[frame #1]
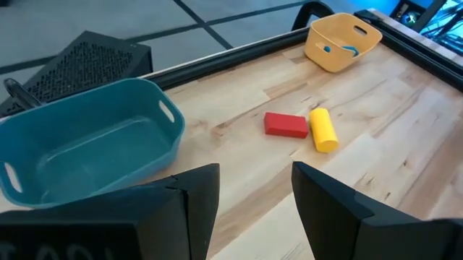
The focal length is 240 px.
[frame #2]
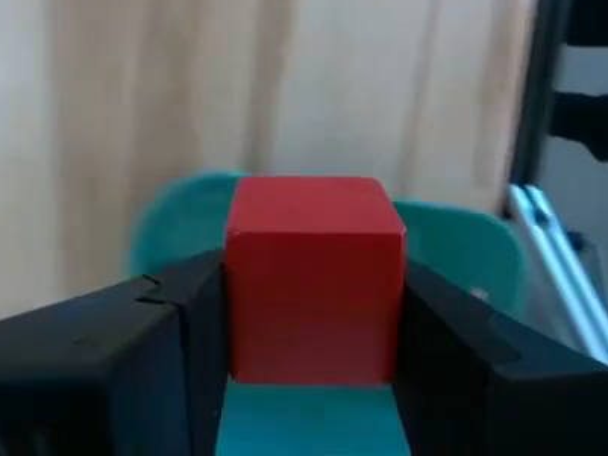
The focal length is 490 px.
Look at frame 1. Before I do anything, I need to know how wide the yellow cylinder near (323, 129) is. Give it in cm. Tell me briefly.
Close to 3.0 centimeters.
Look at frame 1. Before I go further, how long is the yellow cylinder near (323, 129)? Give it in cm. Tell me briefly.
Estimated 6.8 centimeters.
